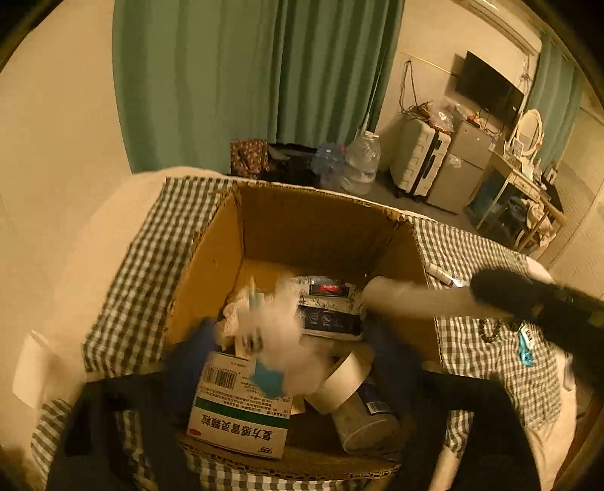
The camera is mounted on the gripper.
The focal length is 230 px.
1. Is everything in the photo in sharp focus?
No, the gripper and the white item near the middle are blurred.
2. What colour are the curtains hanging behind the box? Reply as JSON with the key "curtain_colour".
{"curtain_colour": "green"}
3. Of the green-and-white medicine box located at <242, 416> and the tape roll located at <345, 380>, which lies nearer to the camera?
green-and-white medicine box
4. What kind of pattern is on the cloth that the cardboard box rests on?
The cloth has a dark-and-white checked pattern.
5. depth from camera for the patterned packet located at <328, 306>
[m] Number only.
0.270
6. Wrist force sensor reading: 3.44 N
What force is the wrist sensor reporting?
The wrist sensor is reporting a force of 3.44 N.
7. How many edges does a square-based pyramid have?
Eight edges
